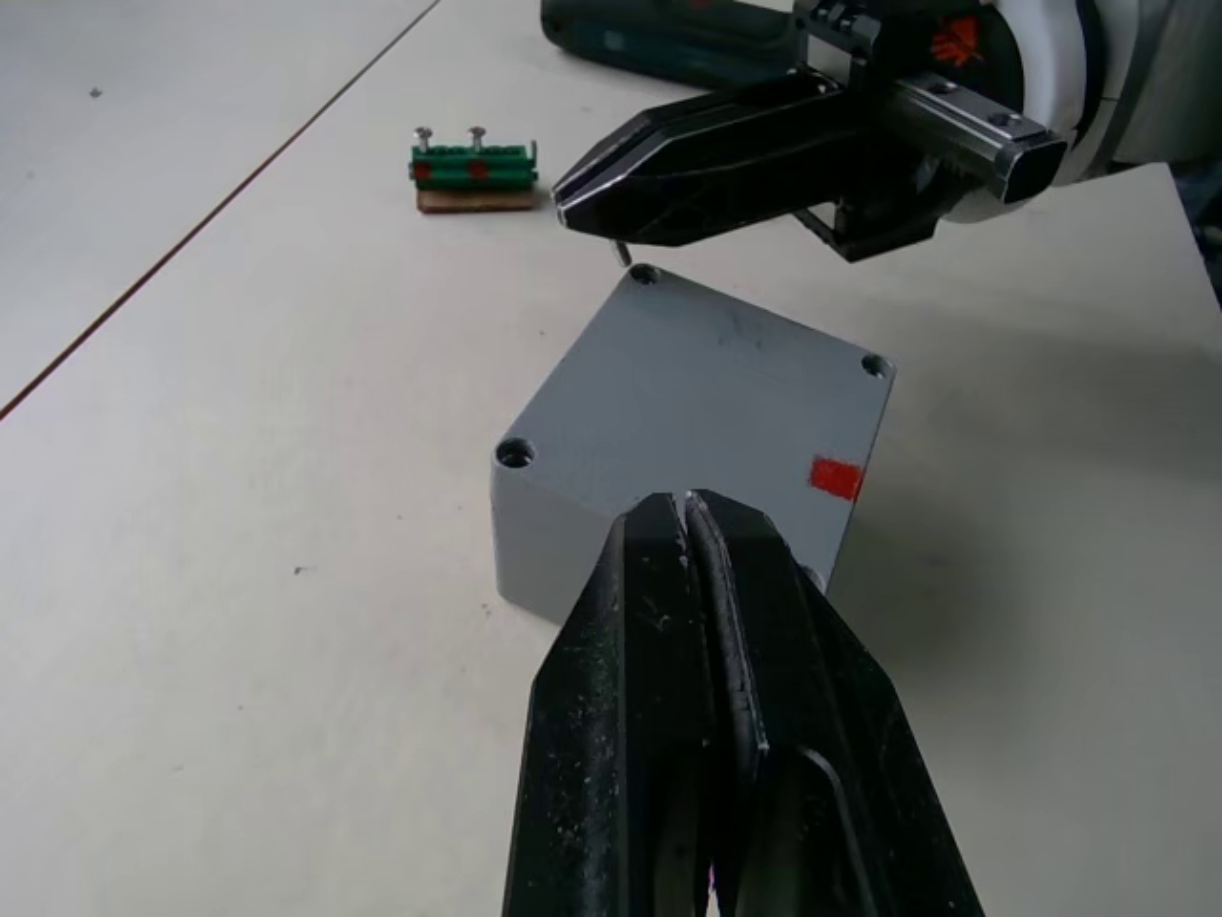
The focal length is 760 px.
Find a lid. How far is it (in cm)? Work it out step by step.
Position in the image: (699, 413)
Edge pixels: (522, 412), (842, 537)
Span in the image = sqrt((842 - 522)**2 + (537 - 412)**2) = 344 px
True span ~ 6.8 cm
Distance = focal length * true span / span in the image = 760 * 6.8 / 344 = 15.0 cm
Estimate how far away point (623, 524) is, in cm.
8.3
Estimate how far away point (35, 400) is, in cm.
21.3
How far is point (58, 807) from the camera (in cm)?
15.5
